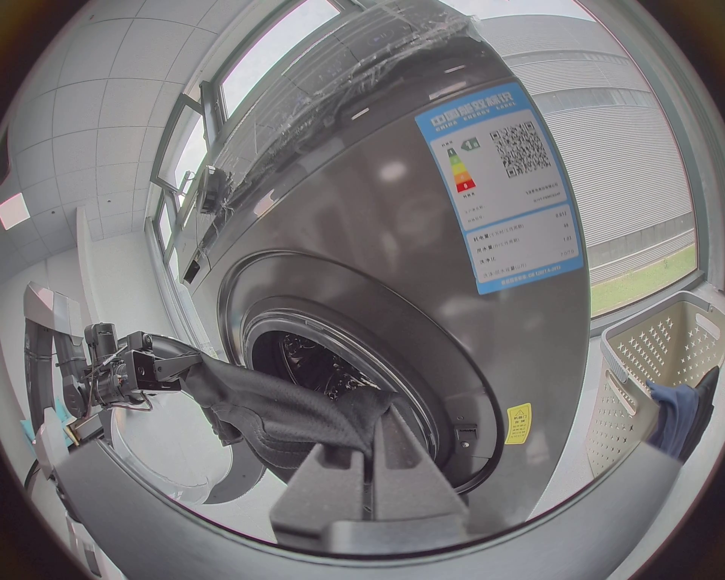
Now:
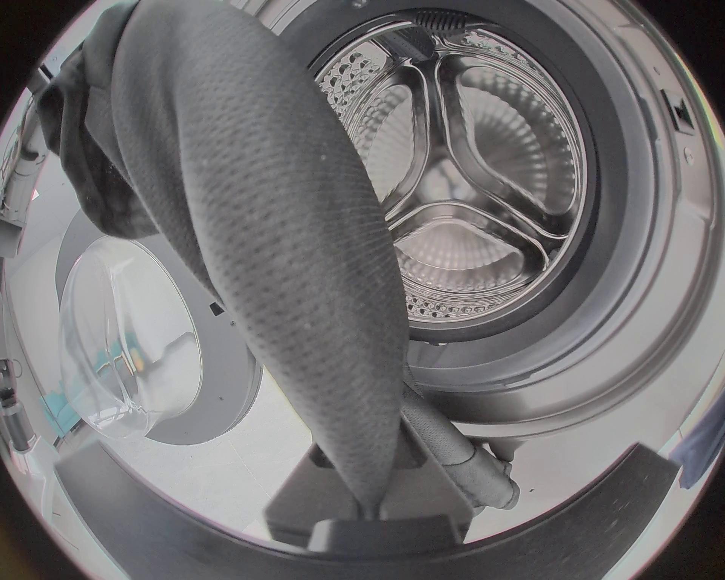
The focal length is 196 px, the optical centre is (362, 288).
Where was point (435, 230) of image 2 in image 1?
hidden
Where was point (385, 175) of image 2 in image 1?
hidden
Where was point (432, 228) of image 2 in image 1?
hidden
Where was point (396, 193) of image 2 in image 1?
hidden
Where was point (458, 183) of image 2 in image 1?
hidden
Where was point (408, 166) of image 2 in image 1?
hidden
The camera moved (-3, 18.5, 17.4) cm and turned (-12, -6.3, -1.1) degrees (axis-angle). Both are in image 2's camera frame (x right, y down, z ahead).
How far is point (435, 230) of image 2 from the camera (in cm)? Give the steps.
In image 1: hidden, so can't triangulate
Depth ≈ 37.3 cm
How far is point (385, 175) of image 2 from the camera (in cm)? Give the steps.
In image 1: hidden, so can't triangulate
Depth ≈ 37.4 cm
